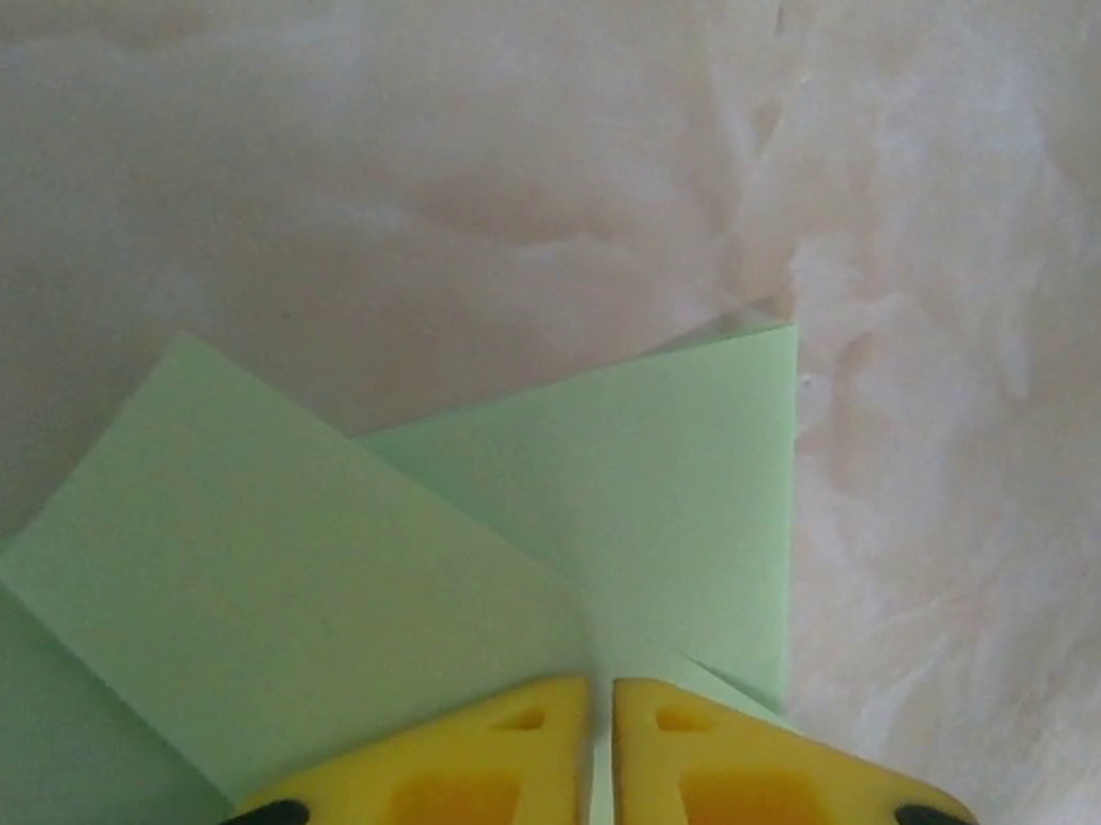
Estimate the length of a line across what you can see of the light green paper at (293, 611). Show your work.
True size: about 2.8 cm
Opposite edges: (181, 751), (403, 477)
Apparent size = sqrt((403 - 181)^2 + (751 - 477)^2) = 353 px
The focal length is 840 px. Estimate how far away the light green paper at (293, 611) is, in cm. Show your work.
Depth = focal length * true size / apparent size = 840 * 2.8 / 353 = 6.7 cm
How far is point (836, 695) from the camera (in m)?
0.130
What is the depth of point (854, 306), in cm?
11.0
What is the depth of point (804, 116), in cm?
9.6
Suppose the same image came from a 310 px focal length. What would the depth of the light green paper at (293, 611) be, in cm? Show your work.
Depth = focal length * true size / apparent size = 310 * 2.8 / 353 = 2.5 cm
